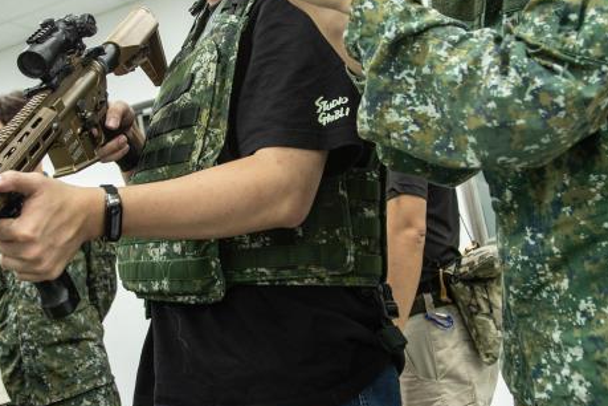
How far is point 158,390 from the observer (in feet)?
4.14

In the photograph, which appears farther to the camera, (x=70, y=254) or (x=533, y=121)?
(x=70, y=254)

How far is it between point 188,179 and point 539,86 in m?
0.51

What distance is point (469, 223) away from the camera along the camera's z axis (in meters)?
5.18

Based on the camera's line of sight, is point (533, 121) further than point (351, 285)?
No

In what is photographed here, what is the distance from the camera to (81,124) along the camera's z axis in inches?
57.0

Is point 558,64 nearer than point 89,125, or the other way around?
point 558,64

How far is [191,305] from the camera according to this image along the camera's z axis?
4.11 feet

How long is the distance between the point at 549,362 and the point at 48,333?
8.25 ft

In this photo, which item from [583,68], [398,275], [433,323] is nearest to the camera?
[583,68]

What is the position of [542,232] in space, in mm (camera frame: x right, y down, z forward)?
(245, 29, 923)

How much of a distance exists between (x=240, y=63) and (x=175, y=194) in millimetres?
255

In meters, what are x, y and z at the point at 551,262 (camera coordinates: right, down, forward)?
(0.25, 0.06, 0.91)

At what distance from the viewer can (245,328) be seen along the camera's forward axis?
1196mm

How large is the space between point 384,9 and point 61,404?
8.50 ft

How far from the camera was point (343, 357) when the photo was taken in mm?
1176

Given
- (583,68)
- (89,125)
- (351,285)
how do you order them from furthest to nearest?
(89,125) > (351,285) > (583,68)

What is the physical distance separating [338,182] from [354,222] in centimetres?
6

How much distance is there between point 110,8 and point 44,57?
5.38m

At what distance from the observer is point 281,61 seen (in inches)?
47.2

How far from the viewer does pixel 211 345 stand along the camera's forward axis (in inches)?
47.7

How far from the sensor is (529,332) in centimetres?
95

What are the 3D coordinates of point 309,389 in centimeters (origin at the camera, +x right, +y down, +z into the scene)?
(1, 24, 115)
